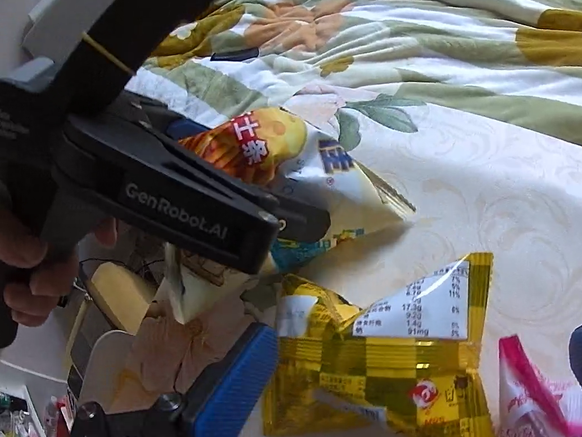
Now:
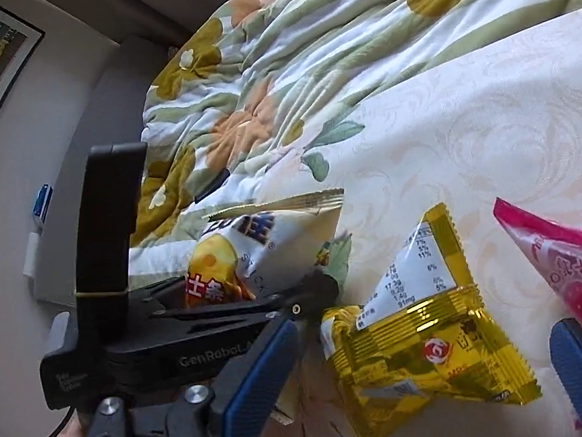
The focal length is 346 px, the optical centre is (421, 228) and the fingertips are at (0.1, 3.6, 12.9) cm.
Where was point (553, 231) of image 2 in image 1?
[534, 386]
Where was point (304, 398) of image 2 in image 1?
[195, 338]
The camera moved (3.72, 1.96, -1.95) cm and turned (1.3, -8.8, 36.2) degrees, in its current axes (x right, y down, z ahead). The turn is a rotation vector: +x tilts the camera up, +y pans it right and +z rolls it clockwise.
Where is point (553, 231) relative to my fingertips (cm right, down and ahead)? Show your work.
Match in image 1: (534, 386)
Lens distortion: too large to triangulate
Estimated depth ≈ 11.7 cm
Right of the camera ≈ 4.7 cm
Down from the camera ≈ 0.1 cm
From the fingertips = (right, down, depth) - fingertips = (4.7, 0.1, 11.7) - (0.1, 3.6, 12.9) = (4.6, -3.5, -1.2) cm
Is that point where the fingertips would close? no
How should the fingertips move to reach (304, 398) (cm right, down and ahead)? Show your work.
Match in image 1: (195, 338)
Lens distortion: large, but it has little effect on this depth
With the camera's turn undone = (195, 338) rotated by (-1.3, 8.8, -36.2) degrees = (361, 430)
Parallax in x = 361 - 304 = 57 px
Pixels from centre = 361 - 421 = -60 px
Depth = (focal length × move right - pixels from centre × move ahead) / parallax = (346 × 3.72 - (-60) × (-1.95)) / 57 = (1287.12 - 117) / 57 = 1170.12 / 57 = 20.5 cm
Right of the camera ≈ -8.0 cm
Down from the camera ≈ 11.6 cm
From the fingertips = (right, down, depth) - fingertips = (-8.0, 11.6, 20.5) - (0.1, 3.6, 12.9) = (-8.1, 8.0, 7.6) cm
Is that point where the fingertips would close? no
